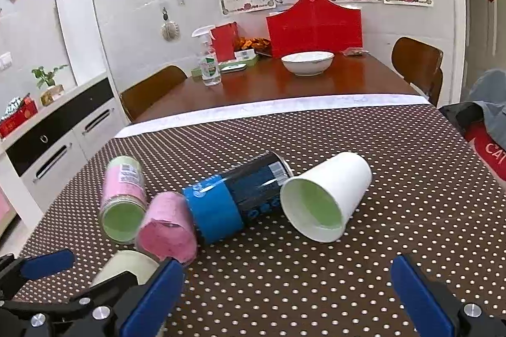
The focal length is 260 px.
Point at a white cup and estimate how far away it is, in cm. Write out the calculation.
Pixel: (319, 200)
Opposite edges: (289, 220), (371, 179)
Size in pixels = √((371 - 289)² + (220 - 179)²) = 92 px
Actual size ≈ 10.2 cm
Distance from the camera = focal length · actual size / size in pixels = 260 · 10.2 / 92 = 28.8 cm
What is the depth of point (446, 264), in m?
0.21
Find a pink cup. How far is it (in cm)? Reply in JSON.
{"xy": [167, 229], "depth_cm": 23.6}
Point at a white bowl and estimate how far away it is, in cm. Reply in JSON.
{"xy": [307, 63], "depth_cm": 72.0}
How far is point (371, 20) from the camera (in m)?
1.08
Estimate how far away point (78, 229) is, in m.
0.33
